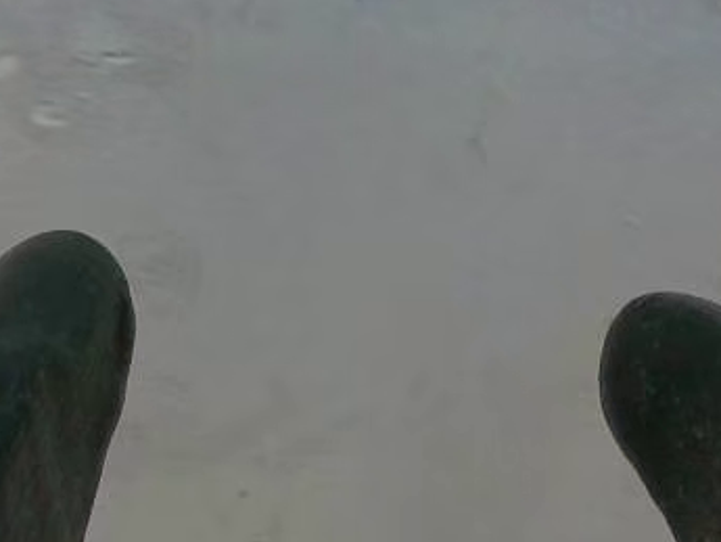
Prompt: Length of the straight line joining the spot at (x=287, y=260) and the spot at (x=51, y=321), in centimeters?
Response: 29.6

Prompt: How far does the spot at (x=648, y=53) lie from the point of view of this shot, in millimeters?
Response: 380

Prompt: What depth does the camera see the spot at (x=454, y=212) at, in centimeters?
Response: 38.9

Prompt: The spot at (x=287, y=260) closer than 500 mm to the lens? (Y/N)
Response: Y

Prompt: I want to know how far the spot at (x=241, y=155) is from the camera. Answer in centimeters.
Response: 34.3

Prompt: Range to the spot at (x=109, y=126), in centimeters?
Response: 32.1

